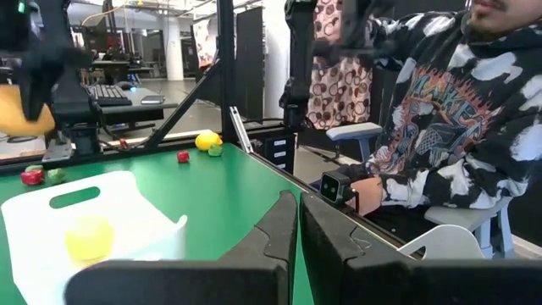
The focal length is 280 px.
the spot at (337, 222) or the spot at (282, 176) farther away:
The spot at (282, 176).
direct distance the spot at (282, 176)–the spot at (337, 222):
522 millimetres.
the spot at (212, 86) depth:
803 millimetres.
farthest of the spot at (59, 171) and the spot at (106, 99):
The spot at (106, 99).
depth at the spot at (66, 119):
590 millimetres.
